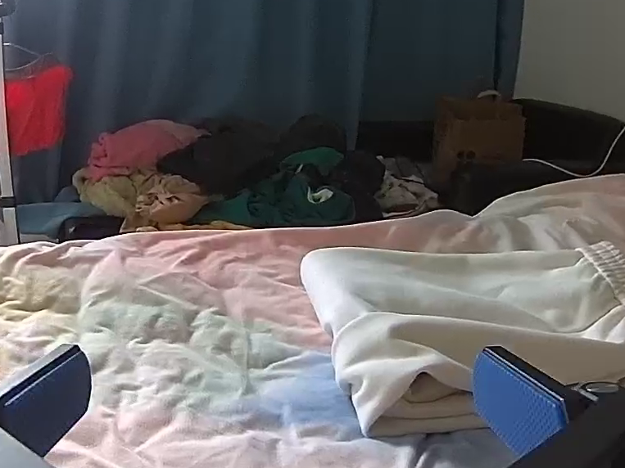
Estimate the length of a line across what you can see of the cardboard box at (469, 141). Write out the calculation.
Actual size ≈ 28.2 cm
Opposite edges: (433, 141), (523, 141)
Size in pixels = 523 - 433 = 90 px
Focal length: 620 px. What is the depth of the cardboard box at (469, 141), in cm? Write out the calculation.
Depth = focal length · actual size / size in pixels = 620 · 28.2 / 90 = 194.3 cm
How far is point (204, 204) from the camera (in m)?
1.445
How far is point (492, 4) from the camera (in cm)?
207.6
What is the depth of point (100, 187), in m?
1.523
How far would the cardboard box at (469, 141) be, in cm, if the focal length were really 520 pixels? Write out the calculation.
Depth = focal length · actual size / size in pixels = 520 · 28.2 / 90 = 162.9 cm
